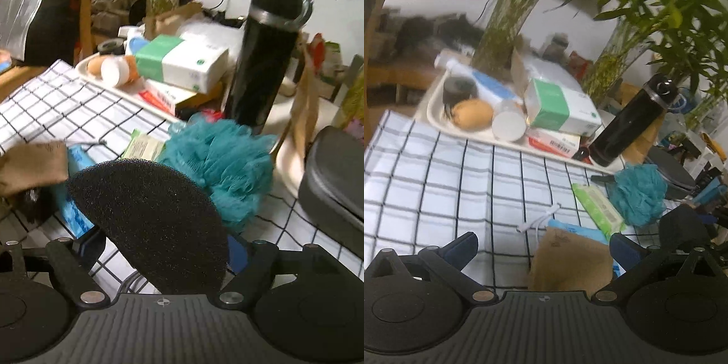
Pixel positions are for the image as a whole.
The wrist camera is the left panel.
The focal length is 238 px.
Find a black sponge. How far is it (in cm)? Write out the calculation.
Pixel: (153, 219)
Opposite edges: (122, 254), (196, 186)
Size in the image = sqrt((196 - 122)**2 + (254 - 186)**2) = 100 px
Actual size ~ 5.1 cm
Depth = focal length * actual size / size in the image = 238 * 5.1 / 100 = 12.1 cm
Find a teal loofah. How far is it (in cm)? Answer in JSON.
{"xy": [220, 162], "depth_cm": 21.1}
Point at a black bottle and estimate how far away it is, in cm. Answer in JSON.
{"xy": [264, 52], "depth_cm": 22.3}
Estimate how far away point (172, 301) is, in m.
0.055
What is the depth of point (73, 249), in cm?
9.6
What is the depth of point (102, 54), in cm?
44.3
